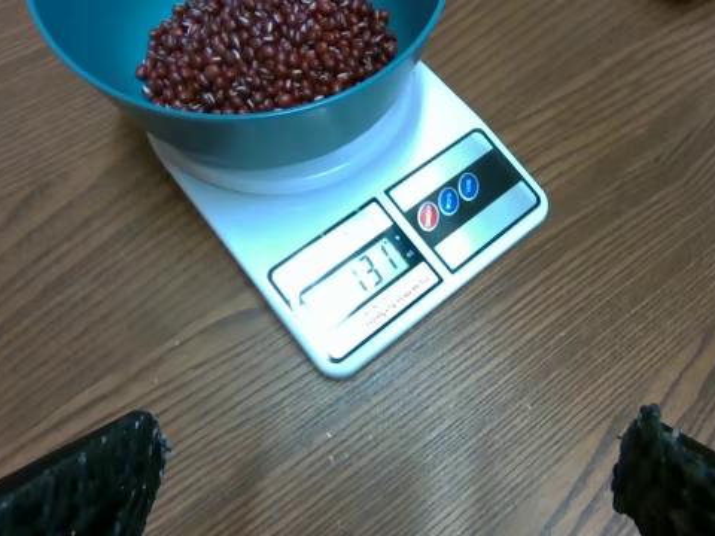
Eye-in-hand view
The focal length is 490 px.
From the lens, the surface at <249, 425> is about 23.0 centimeters away.
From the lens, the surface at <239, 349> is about 24.4 centimeters away.
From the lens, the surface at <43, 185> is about 27.9 centimeters away.
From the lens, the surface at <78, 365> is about 24.3 centimeters away.
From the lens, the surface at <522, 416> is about 22.9 centimeters away.
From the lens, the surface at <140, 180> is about 27.8 centimeters away.
